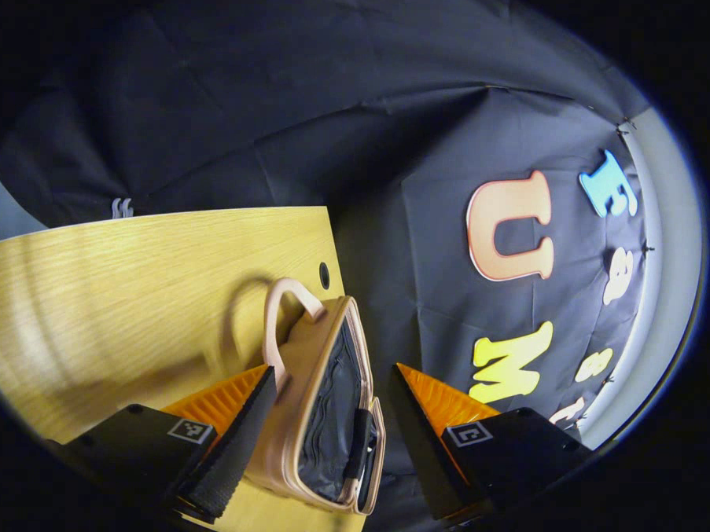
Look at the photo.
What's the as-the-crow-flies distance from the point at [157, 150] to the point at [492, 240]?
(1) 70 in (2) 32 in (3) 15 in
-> 2
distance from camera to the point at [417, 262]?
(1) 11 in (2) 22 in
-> 2
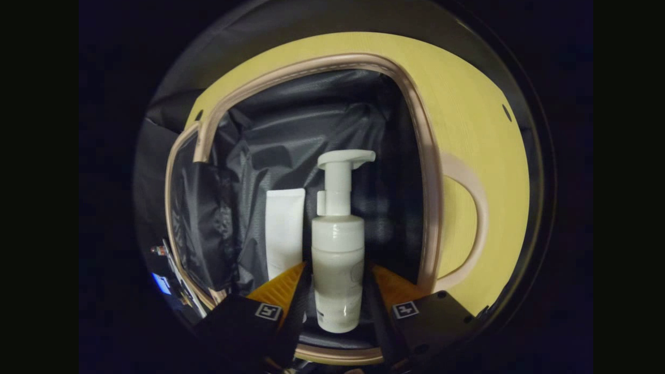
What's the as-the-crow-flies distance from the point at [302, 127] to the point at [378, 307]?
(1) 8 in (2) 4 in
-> 1
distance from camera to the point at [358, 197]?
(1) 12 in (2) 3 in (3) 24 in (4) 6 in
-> 4
